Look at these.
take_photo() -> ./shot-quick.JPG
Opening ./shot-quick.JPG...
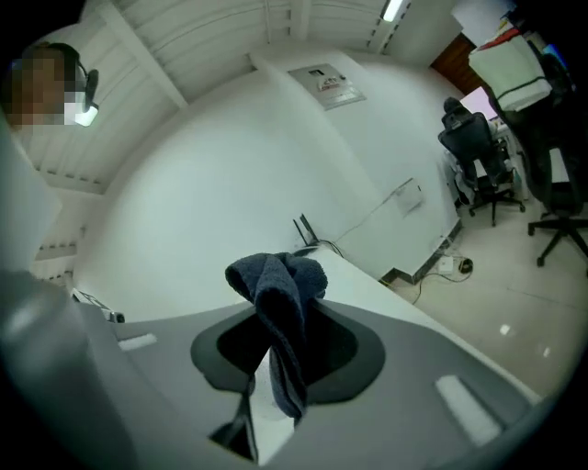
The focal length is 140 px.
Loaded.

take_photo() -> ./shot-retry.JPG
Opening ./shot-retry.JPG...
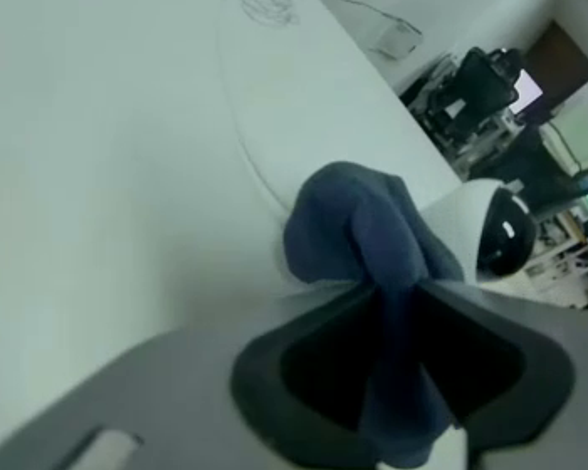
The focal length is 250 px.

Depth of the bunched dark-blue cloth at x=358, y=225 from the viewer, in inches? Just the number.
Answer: 4.1
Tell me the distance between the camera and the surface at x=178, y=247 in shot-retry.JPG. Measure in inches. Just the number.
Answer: 5.4
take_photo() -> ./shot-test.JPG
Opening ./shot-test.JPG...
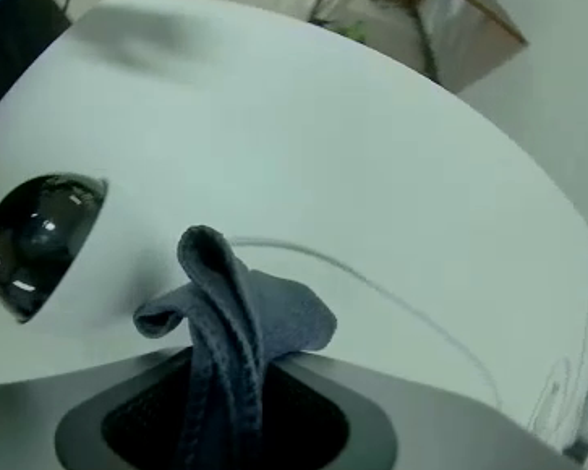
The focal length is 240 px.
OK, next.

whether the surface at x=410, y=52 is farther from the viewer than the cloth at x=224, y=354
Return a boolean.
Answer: True
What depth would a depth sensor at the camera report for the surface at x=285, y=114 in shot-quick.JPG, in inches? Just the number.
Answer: 40.4
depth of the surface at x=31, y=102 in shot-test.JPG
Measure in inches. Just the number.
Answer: 6.2
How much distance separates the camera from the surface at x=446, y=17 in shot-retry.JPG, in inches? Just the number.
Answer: 32.9
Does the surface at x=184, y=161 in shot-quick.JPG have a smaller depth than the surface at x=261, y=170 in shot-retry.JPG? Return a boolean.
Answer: False
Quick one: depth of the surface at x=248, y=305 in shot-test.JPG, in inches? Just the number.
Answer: 3.5
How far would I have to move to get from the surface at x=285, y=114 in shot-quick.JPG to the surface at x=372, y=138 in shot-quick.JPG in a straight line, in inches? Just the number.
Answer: 30.4
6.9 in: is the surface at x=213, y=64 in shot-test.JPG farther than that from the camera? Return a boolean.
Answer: True
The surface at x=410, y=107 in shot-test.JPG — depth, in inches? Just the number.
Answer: 10.9
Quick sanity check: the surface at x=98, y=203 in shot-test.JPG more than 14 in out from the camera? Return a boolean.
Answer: False
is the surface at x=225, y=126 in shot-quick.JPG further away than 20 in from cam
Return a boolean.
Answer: True
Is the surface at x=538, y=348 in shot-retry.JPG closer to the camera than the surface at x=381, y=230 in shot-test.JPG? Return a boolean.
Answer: True
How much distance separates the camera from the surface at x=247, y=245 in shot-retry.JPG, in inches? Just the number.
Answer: 6.1
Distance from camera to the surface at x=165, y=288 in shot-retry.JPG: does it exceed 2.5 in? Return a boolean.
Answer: True
